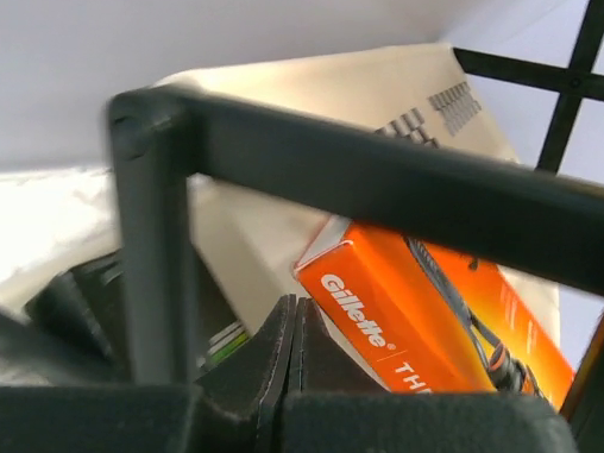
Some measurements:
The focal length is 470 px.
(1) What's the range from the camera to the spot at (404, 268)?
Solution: Approx. 0.145 metres.
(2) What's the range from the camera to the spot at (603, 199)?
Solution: Approx. 0.101 metres.
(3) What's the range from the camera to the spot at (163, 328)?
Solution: Approx. 0.157 metres.
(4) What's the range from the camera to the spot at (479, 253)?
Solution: Approx. 0.117 metres.
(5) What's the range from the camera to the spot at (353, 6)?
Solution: Approx. 0.393 metres.
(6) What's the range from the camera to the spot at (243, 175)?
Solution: Approx. 0.138 metres.
